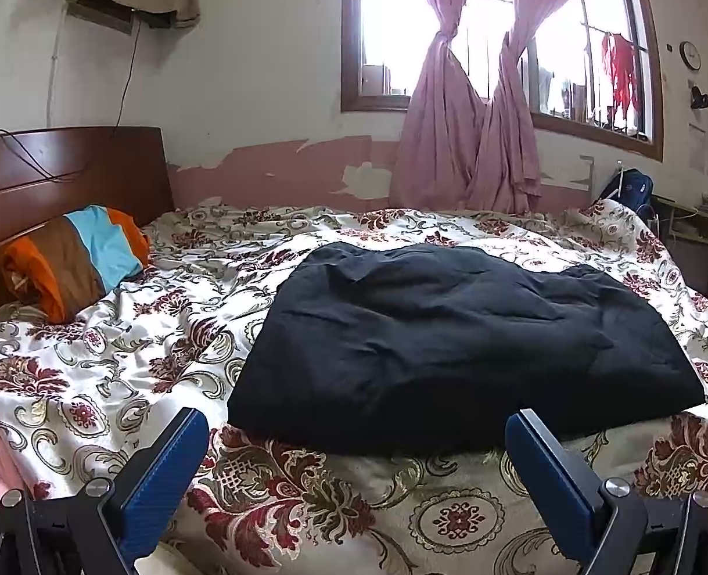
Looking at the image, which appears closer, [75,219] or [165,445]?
[165,445]

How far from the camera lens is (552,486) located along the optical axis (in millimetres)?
74

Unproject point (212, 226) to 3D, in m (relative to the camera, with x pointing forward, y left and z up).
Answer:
(1.343, 0.561, 0.250)

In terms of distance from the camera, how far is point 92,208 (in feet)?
3.00

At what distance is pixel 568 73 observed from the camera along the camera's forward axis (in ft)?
4.45

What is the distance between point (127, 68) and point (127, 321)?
4.090 ft

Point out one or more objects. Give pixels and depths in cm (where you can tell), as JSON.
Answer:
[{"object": "wooden headboard", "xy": [15, 195]}, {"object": "dark navy garment", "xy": [455, 346], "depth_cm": 31.3}]

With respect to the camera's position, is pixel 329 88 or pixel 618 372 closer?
pixel 618 372

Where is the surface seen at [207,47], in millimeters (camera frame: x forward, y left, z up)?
(1344, 705, 1170)

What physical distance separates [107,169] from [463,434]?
138.6 cm

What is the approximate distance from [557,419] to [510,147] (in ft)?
4.71

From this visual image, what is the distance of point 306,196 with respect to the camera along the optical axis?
1.61 meters

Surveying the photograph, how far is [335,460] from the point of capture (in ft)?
1.03

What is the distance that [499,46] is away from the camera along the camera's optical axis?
1320 mm

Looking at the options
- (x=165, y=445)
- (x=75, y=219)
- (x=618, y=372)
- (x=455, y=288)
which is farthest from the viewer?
(x=75, y=219)

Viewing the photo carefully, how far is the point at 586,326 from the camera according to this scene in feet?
1.07

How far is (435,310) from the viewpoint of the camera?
36.2 centimetres

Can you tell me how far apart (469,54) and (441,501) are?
1.76 metres
